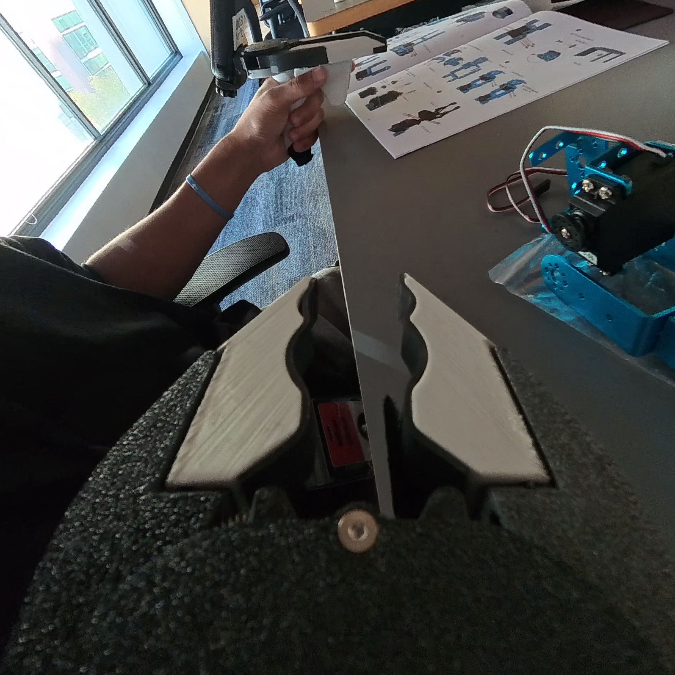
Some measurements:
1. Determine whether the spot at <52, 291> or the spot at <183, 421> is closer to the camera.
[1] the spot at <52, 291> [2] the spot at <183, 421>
[2] the spot at <183, 421>
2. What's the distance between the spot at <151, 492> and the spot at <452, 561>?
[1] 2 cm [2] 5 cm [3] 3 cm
[2] 5 cm
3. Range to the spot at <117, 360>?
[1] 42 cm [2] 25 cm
[2] 25 cm
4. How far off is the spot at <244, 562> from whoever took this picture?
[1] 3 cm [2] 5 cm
[2] 5 cm
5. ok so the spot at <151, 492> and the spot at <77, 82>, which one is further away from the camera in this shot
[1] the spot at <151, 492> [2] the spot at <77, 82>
[2] the spot at <77, 82>
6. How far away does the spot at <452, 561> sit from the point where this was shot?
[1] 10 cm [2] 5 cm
[2] 5 cm
